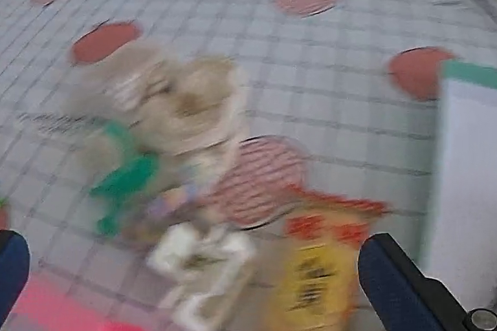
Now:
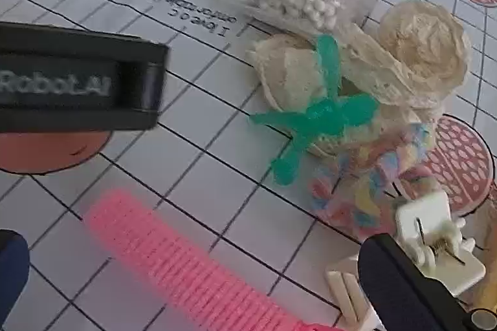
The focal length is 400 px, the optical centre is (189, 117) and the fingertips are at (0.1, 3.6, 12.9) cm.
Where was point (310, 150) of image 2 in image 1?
[126, 205]
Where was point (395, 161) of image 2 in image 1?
[160, 204]
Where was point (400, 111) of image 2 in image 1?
[185, 157]
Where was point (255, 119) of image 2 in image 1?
[90, 193]
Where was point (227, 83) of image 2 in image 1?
[75, 173]
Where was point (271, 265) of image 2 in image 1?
[111, 294]
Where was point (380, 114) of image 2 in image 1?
[167, 165]
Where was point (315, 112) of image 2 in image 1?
[110, 180]
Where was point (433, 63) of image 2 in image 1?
[209, 107]
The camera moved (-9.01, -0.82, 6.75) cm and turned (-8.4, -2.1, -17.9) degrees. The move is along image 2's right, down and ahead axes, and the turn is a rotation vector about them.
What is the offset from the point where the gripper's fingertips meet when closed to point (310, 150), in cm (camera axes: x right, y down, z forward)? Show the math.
Match in image 1: (126, 205)
Lens distortion: small
Without the rotation = (126, 205) rotated by (8.4, 2.1, 17.9) degrees = (127, 125)
Shift in x = 127 - 310 = -183 px
Pixels from centre = 127 - 189 = -62 px
Depth = (focal length * move right - pixels from centre * move ahead) / shift = (400 * (-9.01) - (-62) * 6.75) / (-183) = (-3604 - (-418.5)) / (-183) = -3185.5 / (-183) = 17.4 cm
Right of the camera ≈ 5.5 cm
Down from the camera ≈ 1.5 cm
From the fingertips = (right, down, depth) - fingertips = (5.5, 1.5, 17.4) - (0.1, 3.6, 12.9) = (5.4, -2.1, 4.5) cm
Between the fingers? no
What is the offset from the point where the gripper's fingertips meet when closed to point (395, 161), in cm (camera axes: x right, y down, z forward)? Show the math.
Match in image 1: (160, 204)
Lens distortion: too large to triangulate
Estimated depth ≈ 13.4 cm
Right of the camera ≈ 7.7 cm
Down from the camera ≈ 1.6 cm
From the fingertips = (right, down, depth) - fingertips = (7.7, 1.6, 13.4) - (0.1, 3.6, 12.9) = (7.6, -2.0, 0.5) cm
Between the fingers? no
